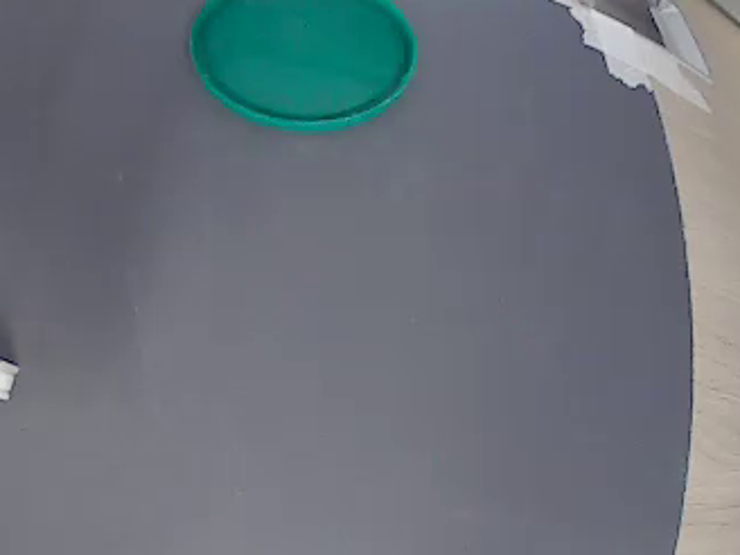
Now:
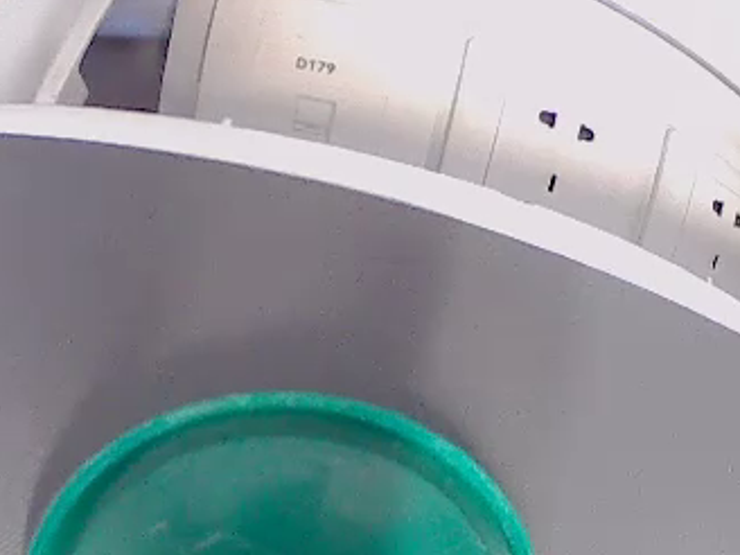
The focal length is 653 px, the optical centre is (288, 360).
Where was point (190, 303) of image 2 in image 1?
out of view
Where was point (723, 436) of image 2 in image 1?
[482, 2]
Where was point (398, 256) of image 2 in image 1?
out of view
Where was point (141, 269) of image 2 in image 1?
out of view
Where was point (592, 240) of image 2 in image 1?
out of view
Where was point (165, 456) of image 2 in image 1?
out of view
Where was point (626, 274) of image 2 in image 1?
out of view
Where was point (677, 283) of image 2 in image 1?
out of view
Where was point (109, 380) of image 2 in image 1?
out of view
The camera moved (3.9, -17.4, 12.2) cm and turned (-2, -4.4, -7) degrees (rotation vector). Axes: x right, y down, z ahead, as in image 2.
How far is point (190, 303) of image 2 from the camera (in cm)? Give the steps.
In image 1: out of view, so can't triangulate
Estimated depth ≈ 9.7 cm
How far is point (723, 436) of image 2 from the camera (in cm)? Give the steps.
In image 1: (482, 2)
Lens distortion: too large to triangulate
Estimated depth ≈ 9.3 cm
